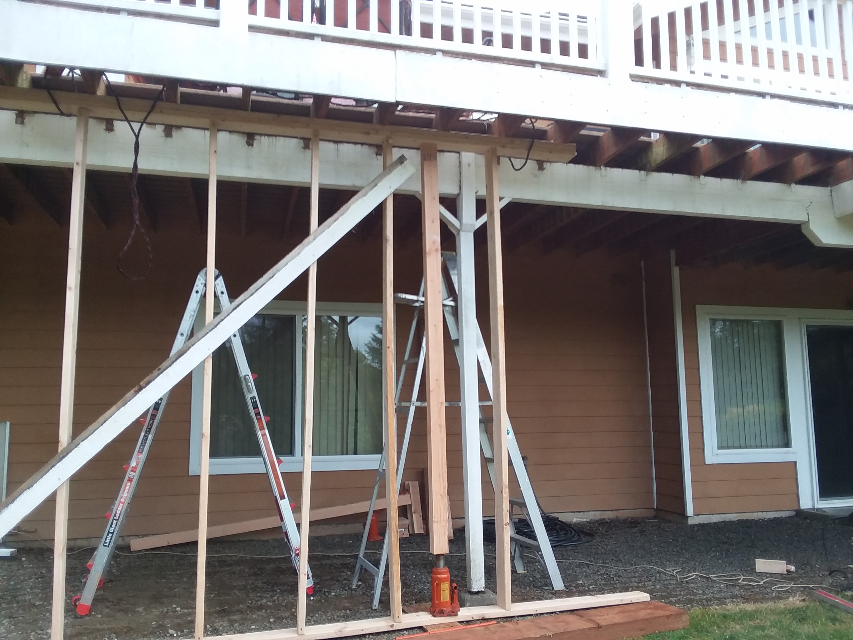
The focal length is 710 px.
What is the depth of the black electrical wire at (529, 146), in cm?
457.2
